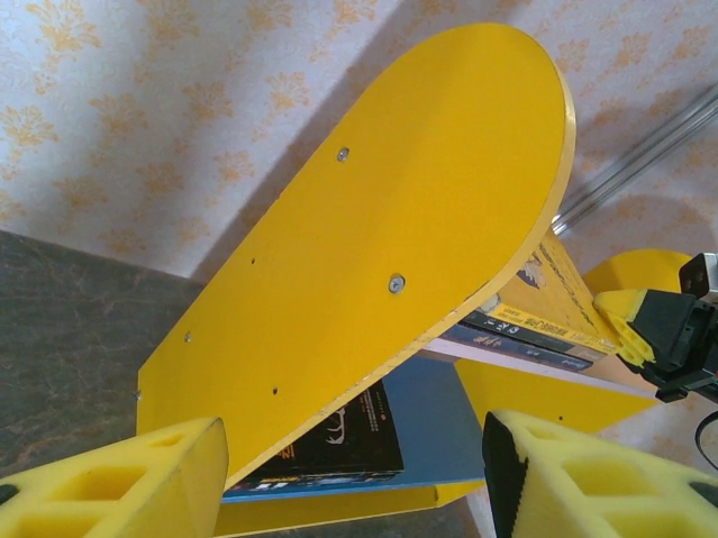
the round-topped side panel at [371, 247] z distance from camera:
0.287 meters
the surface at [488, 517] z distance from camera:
0.792 meters
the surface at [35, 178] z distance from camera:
0.508 meters
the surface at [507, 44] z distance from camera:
0.249 meters
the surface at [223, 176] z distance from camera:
0.581 meters
